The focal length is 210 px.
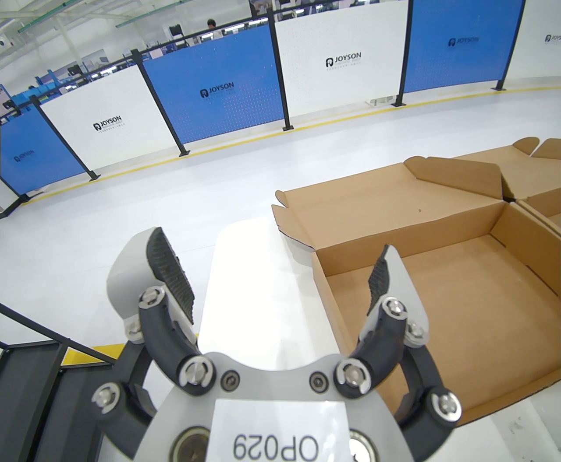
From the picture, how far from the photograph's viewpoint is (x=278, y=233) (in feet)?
1.395

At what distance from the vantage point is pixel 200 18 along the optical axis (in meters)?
2.797

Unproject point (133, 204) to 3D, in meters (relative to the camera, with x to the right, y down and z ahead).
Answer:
(-1.357, -0.300, 2.016)

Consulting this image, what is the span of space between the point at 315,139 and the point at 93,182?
283.1cm

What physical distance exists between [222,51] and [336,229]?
2.757 metres

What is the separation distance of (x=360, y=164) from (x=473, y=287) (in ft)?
5.728

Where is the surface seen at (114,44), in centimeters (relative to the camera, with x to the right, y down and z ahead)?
(-241.3, -291.4, 289.8)

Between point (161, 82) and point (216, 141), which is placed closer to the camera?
point (161, 82)

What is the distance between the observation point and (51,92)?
7.316 ft

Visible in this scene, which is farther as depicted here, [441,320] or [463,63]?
[463,63]

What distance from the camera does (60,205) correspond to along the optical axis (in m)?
2.346

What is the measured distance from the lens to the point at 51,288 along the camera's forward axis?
138.8 centimetres

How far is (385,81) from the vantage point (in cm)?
241.9

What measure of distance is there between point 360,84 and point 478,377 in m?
3.102

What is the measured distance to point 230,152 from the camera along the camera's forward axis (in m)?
2.481

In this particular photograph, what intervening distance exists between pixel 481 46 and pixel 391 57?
1.148 meters

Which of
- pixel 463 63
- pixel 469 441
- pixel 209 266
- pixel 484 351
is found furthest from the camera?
pixel 463 63

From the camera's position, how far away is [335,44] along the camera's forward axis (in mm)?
2152

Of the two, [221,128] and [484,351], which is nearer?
[484,351]

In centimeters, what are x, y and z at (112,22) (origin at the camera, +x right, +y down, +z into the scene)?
(-235.0, -314.9, 272.4)

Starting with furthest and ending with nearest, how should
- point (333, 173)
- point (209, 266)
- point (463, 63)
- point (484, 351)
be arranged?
point (463, 63) > point (333, 173) > point (209, 266) > point (484, 351)

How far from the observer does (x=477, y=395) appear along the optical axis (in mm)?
195

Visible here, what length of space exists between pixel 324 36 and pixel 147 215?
2569 mm
